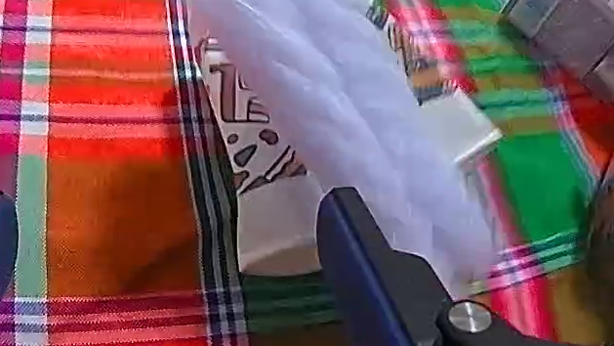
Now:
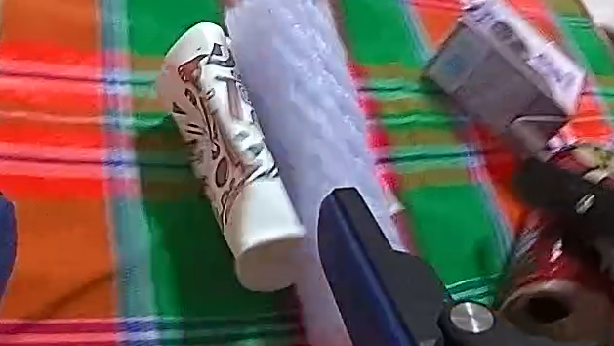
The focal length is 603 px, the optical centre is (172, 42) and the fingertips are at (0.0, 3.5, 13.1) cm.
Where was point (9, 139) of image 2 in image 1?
[70, 99]
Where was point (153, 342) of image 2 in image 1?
[236, 315]
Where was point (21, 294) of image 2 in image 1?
[92, 269]
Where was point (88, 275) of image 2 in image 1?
[166, 243]
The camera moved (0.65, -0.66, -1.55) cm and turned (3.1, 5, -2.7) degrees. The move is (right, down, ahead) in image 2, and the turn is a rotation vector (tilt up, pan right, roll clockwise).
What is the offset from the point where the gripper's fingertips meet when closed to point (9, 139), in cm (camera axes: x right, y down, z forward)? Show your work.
Same point in image 1: (70, 99)
Lens distortion: too large to triangulate
Depth ≈ 19.3 cm
Right of the camera ≈ -5.4 cm
Down from the camera ≈ 3.2 cm
From the fingertips = (right, down, depth) - fingertips = (-5.4, 3.2, 19.3) - (0.0, 3.5, 13.1) = (-5.4, -0.3, 6.2) cm
Would closing now pinch that exact spot? no
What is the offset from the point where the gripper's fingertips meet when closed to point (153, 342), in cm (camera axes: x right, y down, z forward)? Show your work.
Same point in image 1: (236, 315)
Lens distortion: too large to triangulate
Depth ≈ 15.8 cm
Right of the camera ≈ -0.5 cm
Down from the camera ≈ 8.6 cm
From the fingertips = (right, down, depth) - fingertips = (-0.5, 8.6, 15.8) - (0.0, 3.5, 13.1) = (-0.5, 5.1, 2.7) cm
Would closing now pinch that exact spot? no
